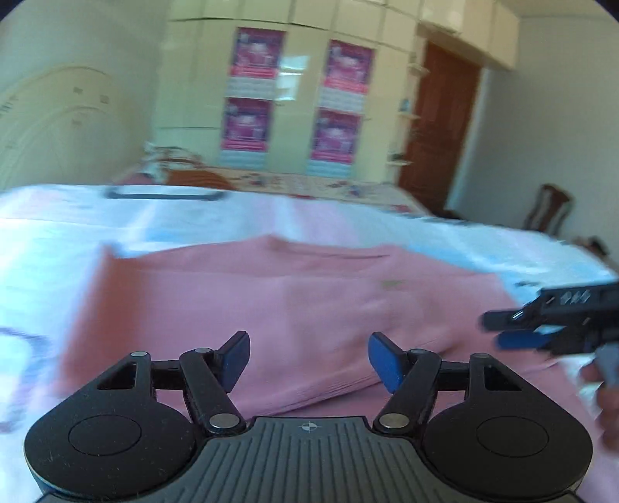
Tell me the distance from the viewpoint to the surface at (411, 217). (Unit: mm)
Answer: 563 mm
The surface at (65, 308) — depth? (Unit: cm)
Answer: 20.5 cm
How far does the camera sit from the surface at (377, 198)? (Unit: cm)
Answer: 174.2 cm
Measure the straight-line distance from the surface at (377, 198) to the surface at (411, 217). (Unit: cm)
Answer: 124.4 cm
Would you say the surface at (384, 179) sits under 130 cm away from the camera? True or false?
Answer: false
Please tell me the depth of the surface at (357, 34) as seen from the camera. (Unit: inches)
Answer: 71.1 in
